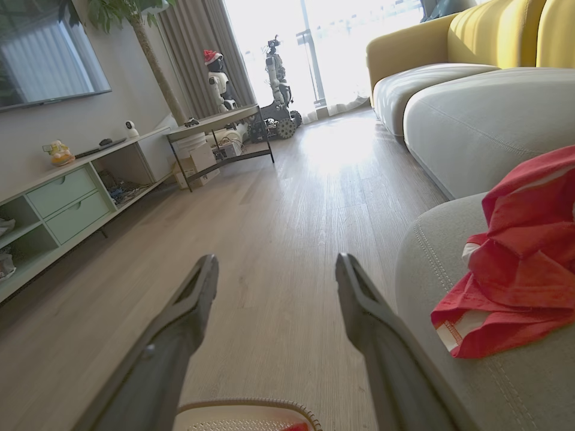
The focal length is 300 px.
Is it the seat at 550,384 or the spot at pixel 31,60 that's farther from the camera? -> The spot at pixel 31,60
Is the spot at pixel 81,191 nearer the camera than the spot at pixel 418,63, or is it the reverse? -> The spot at pixel 81,191
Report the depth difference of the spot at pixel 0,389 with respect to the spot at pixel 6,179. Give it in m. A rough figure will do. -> -0.7 m
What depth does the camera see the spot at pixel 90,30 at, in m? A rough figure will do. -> 2.3 m
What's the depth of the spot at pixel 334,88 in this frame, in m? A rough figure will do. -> 3.6 m
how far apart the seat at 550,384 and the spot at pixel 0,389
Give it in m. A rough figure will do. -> 1.4 m
